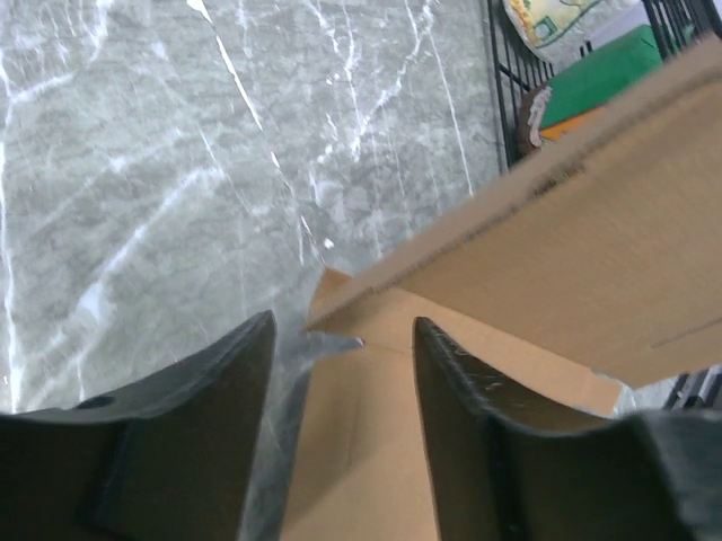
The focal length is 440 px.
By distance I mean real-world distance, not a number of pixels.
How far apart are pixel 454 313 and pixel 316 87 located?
174 millimetres

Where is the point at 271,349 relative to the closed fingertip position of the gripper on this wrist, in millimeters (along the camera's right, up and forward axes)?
(-25, -9, 4)

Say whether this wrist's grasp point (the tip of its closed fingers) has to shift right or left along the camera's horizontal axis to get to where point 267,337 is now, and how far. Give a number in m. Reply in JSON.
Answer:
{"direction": "left", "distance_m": 0.025}

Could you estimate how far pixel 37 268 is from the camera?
0.555ft

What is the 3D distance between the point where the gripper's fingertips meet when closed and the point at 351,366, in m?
0.054

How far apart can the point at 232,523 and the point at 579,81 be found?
384mm

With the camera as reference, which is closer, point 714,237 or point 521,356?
point 714,237

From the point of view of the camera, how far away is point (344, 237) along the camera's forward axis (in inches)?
10.30

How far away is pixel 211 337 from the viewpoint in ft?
0.652

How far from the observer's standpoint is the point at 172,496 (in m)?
0.075

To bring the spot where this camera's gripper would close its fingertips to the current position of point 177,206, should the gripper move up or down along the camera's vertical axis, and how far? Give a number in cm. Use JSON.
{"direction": "up", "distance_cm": 4.9}

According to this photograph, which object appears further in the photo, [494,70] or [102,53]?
[494,70]

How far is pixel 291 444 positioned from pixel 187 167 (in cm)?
14.3

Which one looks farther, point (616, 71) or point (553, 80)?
point (553, 80)

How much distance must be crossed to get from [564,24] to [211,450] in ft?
1.661

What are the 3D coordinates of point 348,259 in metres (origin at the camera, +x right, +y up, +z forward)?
(-0.007, 0.008, 0.258)

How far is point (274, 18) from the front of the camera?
287 mm

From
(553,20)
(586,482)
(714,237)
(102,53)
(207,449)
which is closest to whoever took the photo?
(586,482)

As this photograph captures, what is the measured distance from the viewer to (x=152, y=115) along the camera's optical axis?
0.217 m

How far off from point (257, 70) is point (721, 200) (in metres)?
0.239

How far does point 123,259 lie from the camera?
0.617ft

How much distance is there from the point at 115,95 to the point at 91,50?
0.025 metres

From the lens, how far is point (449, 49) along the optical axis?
406mm

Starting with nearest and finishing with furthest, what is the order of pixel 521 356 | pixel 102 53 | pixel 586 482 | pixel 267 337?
1. pixel 586 482
2. pixel 267 337
3. pixel 102 53
4. pixel 521 356

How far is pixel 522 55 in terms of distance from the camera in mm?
481

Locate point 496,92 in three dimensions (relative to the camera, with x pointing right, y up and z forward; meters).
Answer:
(0.135, 0.177, 0.431)

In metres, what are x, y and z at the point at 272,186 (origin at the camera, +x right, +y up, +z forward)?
(-0.048, 0.048, 0.244)
